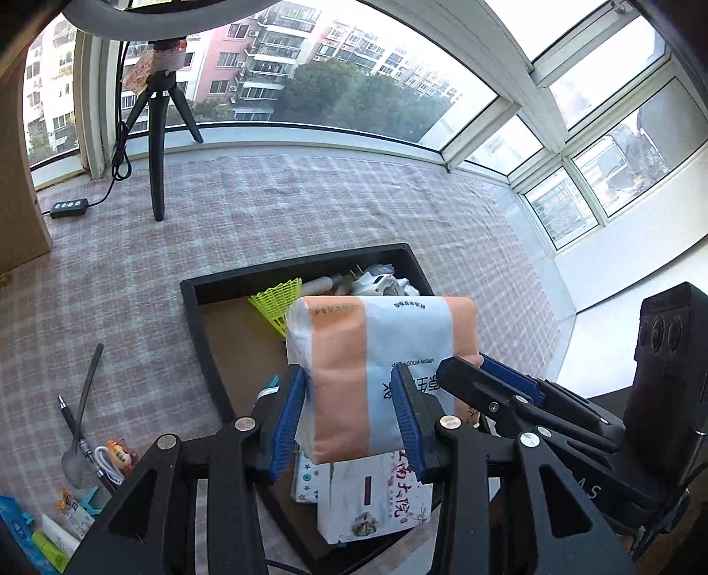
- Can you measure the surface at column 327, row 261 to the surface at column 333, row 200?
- approx. 0.169 m
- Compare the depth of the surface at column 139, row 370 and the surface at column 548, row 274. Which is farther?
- the surface at column 548, row 274
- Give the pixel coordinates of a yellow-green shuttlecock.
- column 277, row 305
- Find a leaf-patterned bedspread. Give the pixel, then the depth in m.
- not found
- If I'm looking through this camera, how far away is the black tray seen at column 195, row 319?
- approx. 0.224 m
